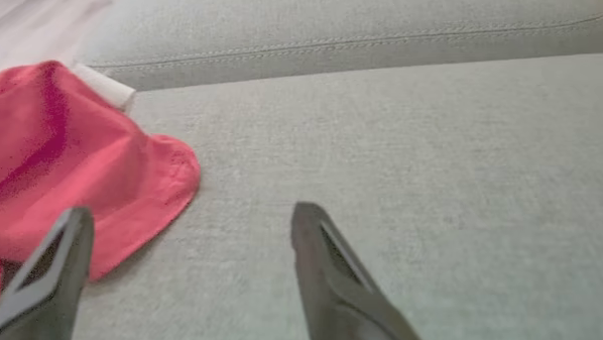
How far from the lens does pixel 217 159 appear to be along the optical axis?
0.233m

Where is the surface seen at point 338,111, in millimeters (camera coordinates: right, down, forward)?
(18, -31, 275)

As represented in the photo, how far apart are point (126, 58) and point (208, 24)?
89 millimetres

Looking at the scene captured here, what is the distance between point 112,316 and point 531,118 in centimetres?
20.8

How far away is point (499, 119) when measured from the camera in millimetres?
257

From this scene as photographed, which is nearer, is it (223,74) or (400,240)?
(400,240)

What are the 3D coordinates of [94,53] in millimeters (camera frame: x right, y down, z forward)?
(-215, -123, 491)

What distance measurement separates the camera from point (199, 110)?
0.286m

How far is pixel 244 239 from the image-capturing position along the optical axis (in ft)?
0.608

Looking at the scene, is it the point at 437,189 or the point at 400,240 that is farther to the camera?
the point at 437,189

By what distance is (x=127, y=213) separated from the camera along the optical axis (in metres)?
0.187

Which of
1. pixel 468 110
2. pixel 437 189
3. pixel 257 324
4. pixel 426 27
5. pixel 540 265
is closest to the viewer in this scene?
pixel 257 324

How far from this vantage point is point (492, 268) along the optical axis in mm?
175

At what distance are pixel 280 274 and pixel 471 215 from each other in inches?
2.90

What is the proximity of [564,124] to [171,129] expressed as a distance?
0.607 feet

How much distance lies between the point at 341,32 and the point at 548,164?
0.284 metres

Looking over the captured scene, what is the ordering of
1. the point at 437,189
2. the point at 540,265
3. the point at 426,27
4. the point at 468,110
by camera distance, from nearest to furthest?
the point at 540,265 → the point at 437,189 → the point at 468,110 → the point at 426,27

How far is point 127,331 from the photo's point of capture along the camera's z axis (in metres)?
0.151

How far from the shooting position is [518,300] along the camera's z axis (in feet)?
0.539

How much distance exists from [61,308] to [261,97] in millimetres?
231

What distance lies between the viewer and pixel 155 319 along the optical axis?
155 millimetres

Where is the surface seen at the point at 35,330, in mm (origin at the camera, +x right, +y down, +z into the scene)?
(-42, 26, 71)
